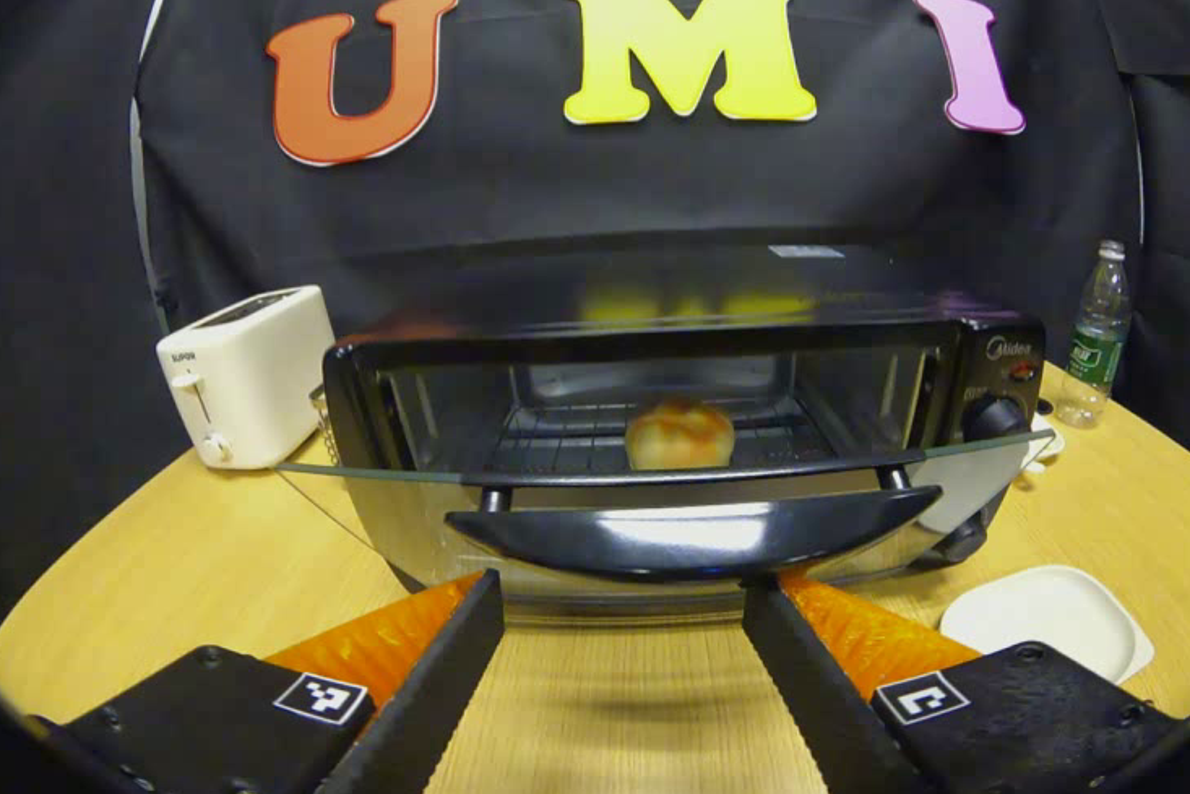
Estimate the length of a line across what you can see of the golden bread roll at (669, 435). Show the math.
Actual span ≈ 6.2 cm
Opposite edges: (625, 435), (734, 435)
Apparent span = 734 - 625 = 109 px
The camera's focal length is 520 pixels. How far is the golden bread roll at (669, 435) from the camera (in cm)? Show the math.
Distance from the camera = focal length · actual span / apparent span = 520 · 6.2 / 109 = 29.6 cm
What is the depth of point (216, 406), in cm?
35.1
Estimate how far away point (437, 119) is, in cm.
56.1
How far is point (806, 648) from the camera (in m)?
0.092
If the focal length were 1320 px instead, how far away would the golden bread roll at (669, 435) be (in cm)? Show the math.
Distance from the camera = focal length · actual span / apparent span = 1320 · 6.2 / 109 = 75.1 cm
